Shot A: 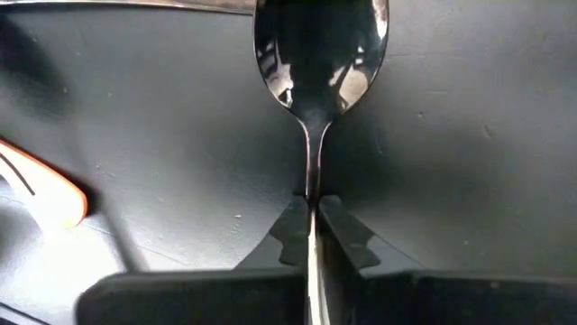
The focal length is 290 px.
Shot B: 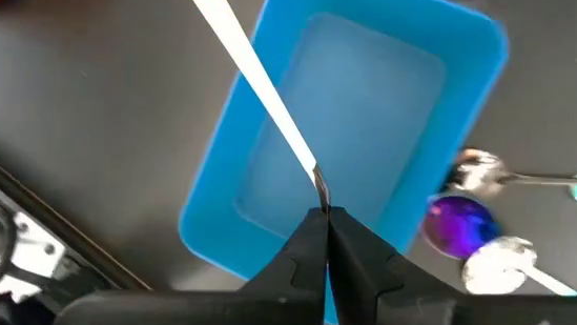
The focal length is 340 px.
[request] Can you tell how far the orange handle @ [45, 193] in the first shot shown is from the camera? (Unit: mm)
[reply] 110
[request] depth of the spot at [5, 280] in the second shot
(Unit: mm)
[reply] 313
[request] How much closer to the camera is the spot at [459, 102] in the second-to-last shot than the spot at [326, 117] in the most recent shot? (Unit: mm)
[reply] 170
